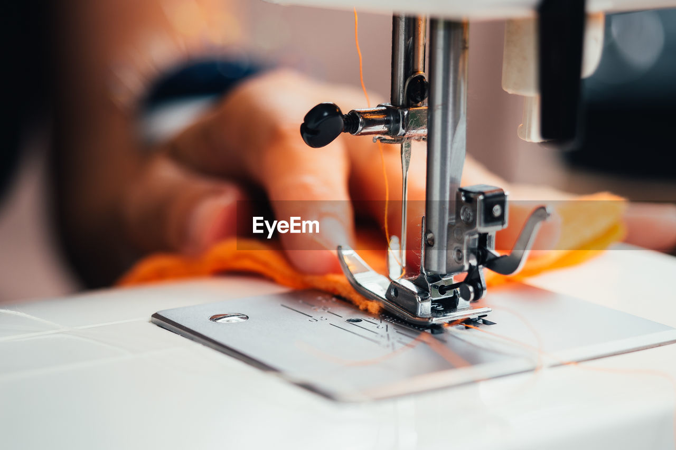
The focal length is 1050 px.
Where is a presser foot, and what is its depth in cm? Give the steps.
Pixel: (403, 295)
Edges: (341, 267), (485, 315)
Span in pixels = sqrt((485 - 341)^2 + (315 - 267)^2) = 152 px
Physical span ≈ 2.8 cm
Distance from the camera = focal length * physical span / span in pixels = 1050 * 2.8 / 152 = 19.3 cm
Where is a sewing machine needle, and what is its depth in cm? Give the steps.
Pixel: (404, 201)
Edges: (400, 277), (407, 139)
Span in pixels = sqrt((407 - 400)^2 + (277 - 139)^2) = 138 px
Physical span ≈ 2.6 cm
Distance from the camera = focal length * physical span / span in pixels = 1050 * 2.6 / 138 = 19.8 cm
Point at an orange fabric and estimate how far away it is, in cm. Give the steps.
Pixel: (274, 264)
Edges: (122, 278), (622, 233)
Span in pixels = sqrt((622 - 122)^2 + (278 - 233)^2) = 502 px
Physical span ≈ 11.6 cm
Distance from the camera = focal length * physical span / span in pixels = 1050 * 11.6 / 502 = 24.3 cm
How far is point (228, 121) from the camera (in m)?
0.26
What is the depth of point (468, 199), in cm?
18.1
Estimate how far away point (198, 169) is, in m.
0.28
